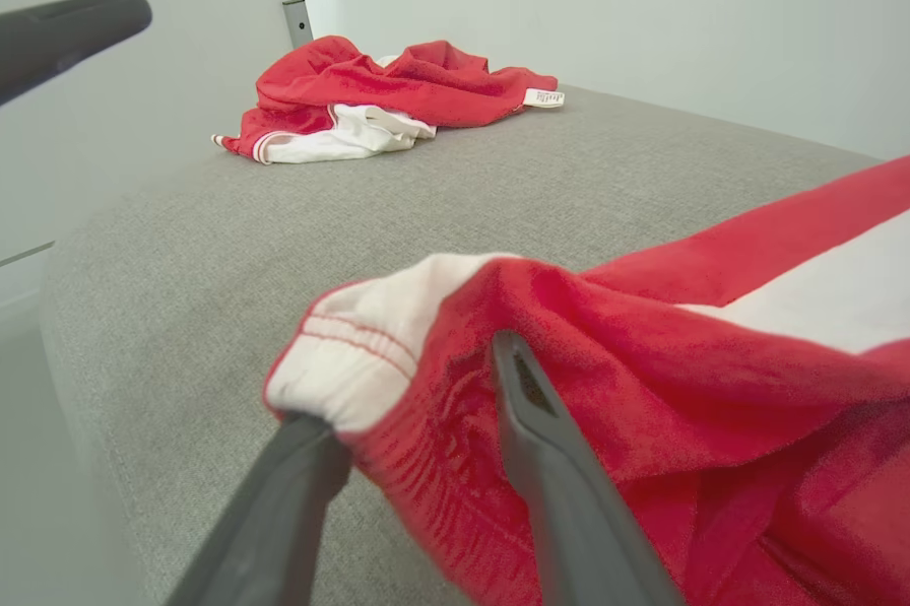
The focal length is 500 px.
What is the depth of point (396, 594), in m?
0.146
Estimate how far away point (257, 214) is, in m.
0.330
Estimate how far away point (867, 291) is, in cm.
12.2
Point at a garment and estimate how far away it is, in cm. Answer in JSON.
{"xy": [347, 107], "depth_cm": 37.3}
